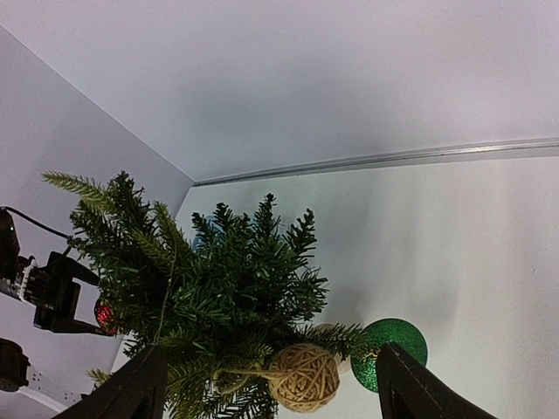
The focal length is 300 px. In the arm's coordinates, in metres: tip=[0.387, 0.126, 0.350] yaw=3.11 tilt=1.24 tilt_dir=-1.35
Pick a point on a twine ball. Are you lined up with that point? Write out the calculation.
Twine ball: pixel (309, 383)
Going straight down, the gripper lands at: (428, 385)
Gap right in the picture ~ -0.046 m
Gap up in the picture ~ 0.005 m
Picture right, in the arm's axes = (cos(yaw), sin(yaw)) = (cos(3.11), sin(3.11)) = (-1.000, 0.032)
Picture up, in the arm's axes = (-sin(yaw), cos(yaw)) = (-0.032, -1.000)
Move = gap right * picture right + gap up * picture up = -0.046 * (-1.000, 0.032) + 0.005 * (-0.032, -1.000) = (0.046, -0.006) m
Goal = tip + move = (0.387, 0.126) + (0.046, -0.006) = (0.433, 0.120) m
Distance to move = sqrt(0.046**2 + (-0.006)**2) = 0.046 m
Lined up (within 0.02 m)? 0.046 >= 0.02, so no
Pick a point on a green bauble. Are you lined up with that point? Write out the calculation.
Green bauble: pixel (385, 331)
Going straight down, the gripper lands at: (428, 385)
Gap right in the picture ~ -0.008 m
Gap up in the picture ~ 0.051 m
Picture right, in the arm's axes = (cos(yaw), sin(yaw)) = (cos(3.11), sin(3.11)) = (-1.000, 0.032)
Picture up, in the arm's axes = (-sin(yaw), cos(yaw)) = (-0.032, -1.000)
Move = gap right * picture right + gap up * picture up = -0.008 * (-1.000, 0.032) + 0.051 * (-0.032, -1.000) = (0.006, -0.051) m
Goal = tip + move = (0.387, 0.126) + (0.006, -0.051) = (0.393, 0.075) m
Distance to move = sqrt(0.006**2 + (-0.051)**2) = 0.051 m
Lined up (within 0.02 m)? 0.051 >= 0.02, so no
